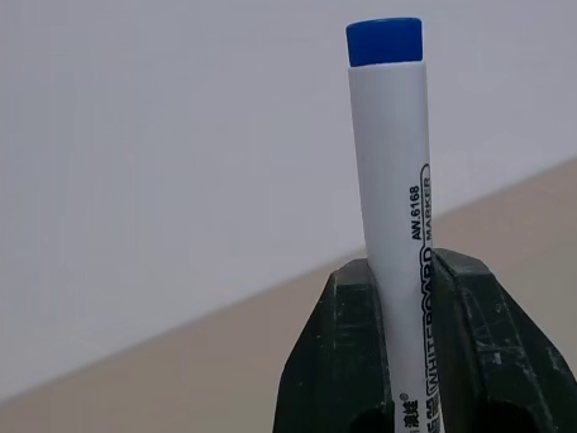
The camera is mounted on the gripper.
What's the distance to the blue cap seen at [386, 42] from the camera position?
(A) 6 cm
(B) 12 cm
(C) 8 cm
C
